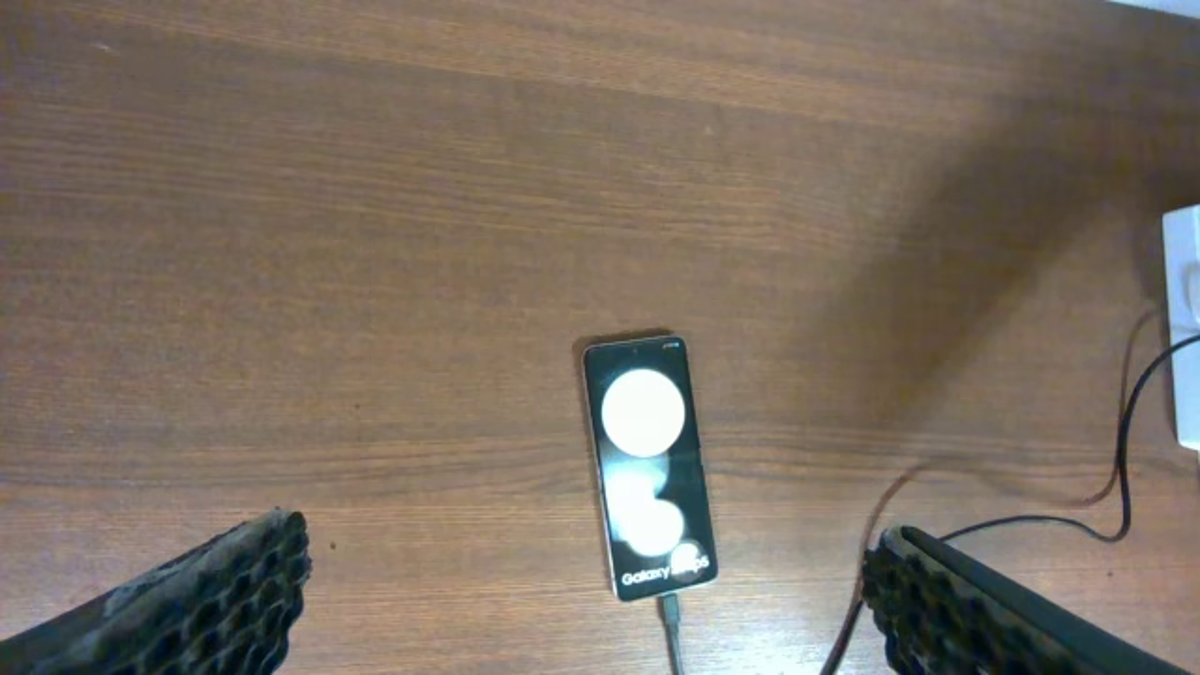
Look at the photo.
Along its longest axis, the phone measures 0.164 meters.
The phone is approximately 0.070 meters in width.
